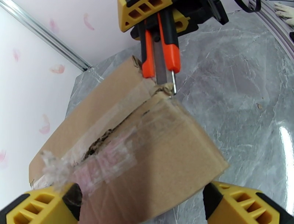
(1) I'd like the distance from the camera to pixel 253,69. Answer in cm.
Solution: 23.0
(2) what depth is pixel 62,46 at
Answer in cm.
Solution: 51.7
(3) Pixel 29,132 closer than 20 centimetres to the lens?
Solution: No
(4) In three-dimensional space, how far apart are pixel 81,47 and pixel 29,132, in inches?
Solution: 15.2
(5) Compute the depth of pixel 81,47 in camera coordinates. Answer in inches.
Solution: 21.7
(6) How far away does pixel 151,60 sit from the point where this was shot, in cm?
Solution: 11.4
